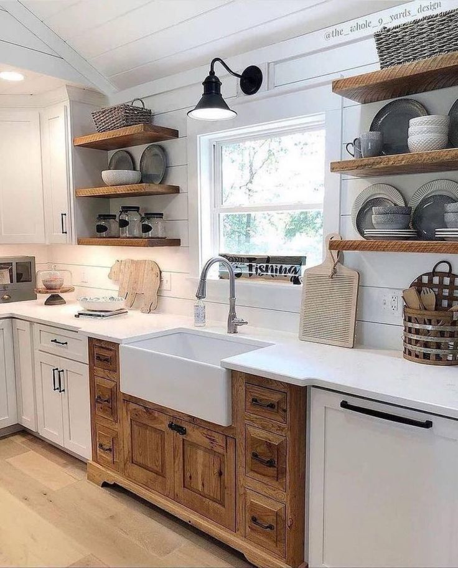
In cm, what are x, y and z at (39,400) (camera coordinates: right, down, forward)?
(-121, 75, 319)

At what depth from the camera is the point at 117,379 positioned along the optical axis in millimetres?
2598

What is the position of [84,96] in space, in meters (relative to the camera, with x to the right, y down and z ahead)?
(-0.99, -1.29, 3.42)

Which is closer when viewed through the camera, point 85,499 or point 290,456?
point 290,456

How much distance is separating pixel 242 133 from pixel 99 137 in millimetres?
961

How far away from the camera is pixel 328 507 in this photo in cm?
184

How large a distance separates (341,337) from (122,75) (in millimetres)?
2210

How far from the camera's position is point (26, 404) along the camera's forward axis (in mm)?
3318

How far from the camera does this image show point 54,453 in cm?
316

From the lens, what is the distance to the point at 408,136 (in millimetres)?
2037

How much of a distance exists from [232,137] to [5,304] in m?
2.14

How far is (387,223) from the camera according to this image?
80.6 inches

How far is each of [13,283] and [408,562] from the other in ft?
10.8

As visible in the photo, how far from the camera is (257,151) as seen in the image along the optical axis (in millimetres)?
2857

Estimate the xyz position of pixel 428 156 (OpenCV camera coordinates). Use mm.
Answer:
(747, -479, 1866)

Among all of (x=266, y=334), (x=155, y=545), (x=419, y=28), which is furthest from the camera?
(x=266, y=334)

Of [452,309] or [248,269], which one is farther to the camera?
[248,269]

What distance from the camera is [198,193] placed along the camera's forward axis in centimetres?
300

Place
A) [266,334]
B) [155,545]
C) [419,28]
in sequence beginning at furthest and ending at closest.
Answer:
[266,334]
[155,545]
[419,28]

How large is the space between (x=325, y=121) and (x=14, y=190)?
2.35 meters

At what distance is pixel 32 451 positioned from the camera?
10.4ft

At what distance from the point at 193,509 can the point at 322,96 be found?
203 centimetres
